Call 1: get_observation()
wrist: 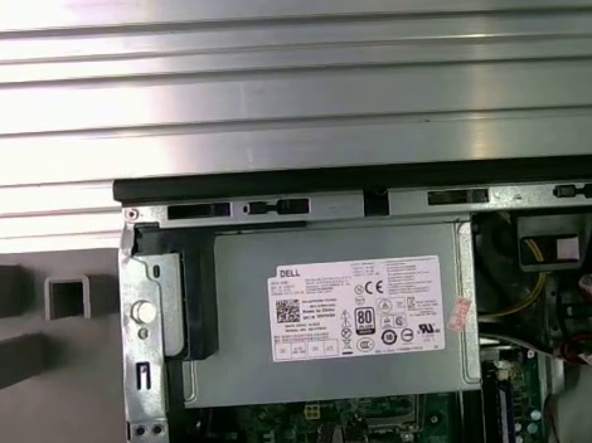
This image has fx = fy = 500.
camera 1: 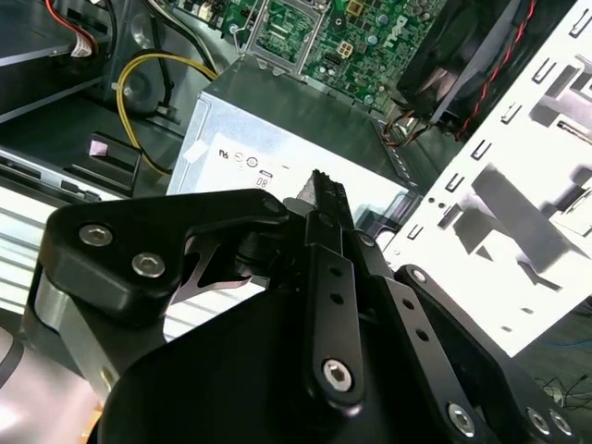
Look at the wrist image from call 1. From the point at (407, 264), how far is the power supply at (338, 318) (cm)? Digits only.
4.0
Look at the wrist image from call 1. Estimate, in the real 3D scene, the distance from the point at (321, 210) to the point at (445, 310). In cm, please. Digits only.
7.2
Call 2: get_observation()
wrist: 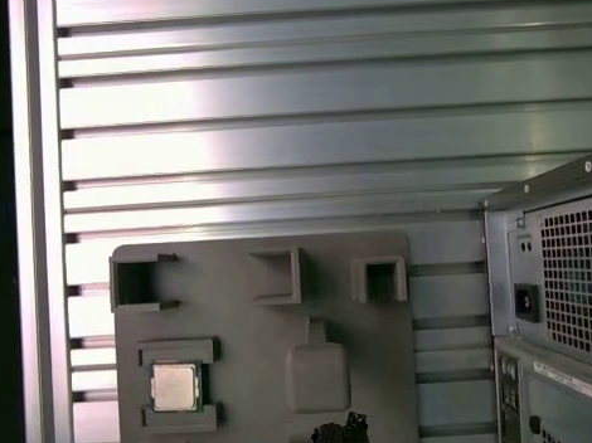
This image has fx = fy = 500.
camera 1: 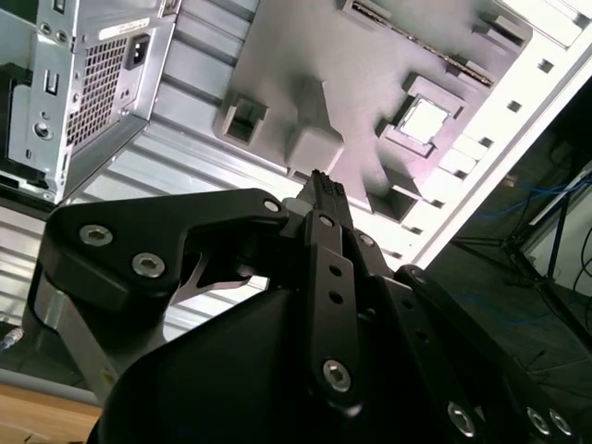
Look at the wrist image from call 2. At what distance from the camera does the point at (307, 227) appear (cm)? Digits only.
37.8
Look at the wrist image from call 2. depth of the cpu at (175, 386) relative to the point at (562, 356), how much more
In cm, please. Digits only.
7.7
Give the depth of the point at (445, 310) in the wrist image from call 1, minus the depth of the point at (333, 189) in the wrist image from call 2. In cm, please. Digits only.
-15.9
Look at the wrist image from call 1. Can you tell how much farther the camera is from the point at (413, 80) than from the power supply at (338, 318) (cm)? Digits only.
17.4
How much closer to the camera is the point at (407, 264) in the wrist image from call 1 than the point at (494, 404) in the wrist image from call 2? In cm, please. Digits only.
13.7
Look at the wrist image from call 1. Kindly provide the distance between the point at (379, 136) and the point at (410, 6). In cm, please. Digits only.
10.7
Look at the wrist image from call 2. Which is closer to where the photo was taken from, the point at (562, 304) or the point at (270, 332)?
point at (562, 304)
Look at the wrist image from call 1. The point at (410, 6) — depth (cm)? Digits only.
40.0
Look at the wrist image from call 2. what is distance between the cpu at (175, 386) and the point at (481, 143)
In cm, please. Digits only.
28.8
